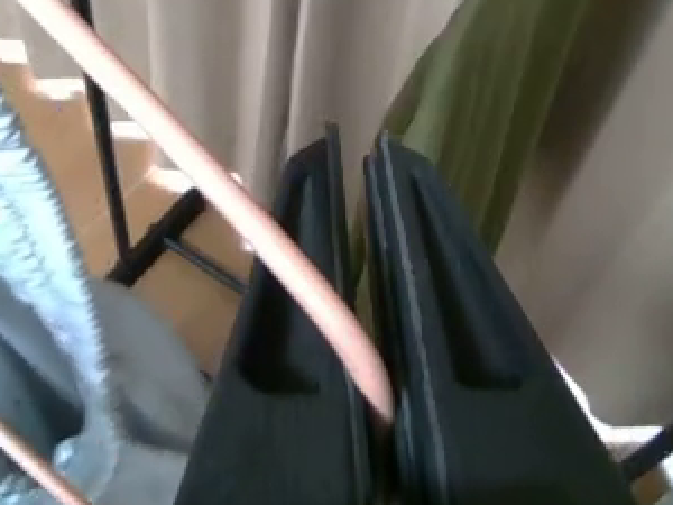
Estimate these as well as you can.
### the spot at pixel column 7, row 21 further from lens than the spot at pixel column 588, row 57
yes

### Need depth of the spot at pixel column 216, row 319 from the camera. Report lengths in m.
approx. 1.17 meters

### Please tell me the depth of the spot at pixel column 229, row 245 as seen from the camera. Report lengths in m.
approx. 1.25 meters

